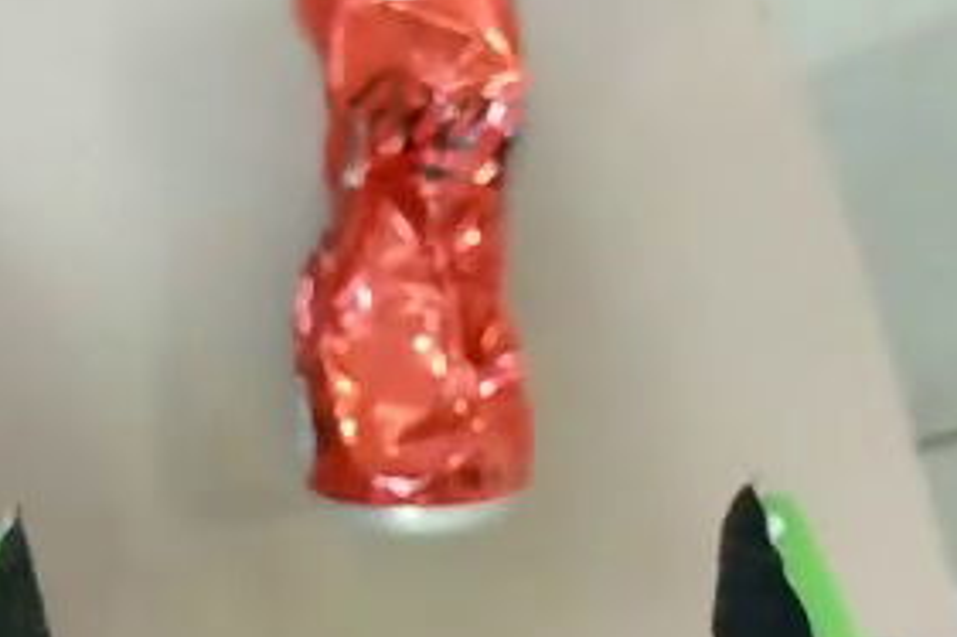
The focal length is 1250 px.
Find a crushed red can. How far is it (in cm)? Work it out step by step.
Location: (403, 328)
Endpoints: (319, 242), (506, 238)
Apparent size = √((506 - 319)² + (242 - 238)²) = 187 px
True size ≈ 4.1 cm
Depth = focal length × true size / apparent size = 1250 × 4.1 / 187 = 27.4 cm
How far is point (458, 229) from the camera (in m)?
0.265
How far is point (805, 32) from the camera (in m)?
1.231
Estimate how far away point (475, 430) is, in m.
0.263
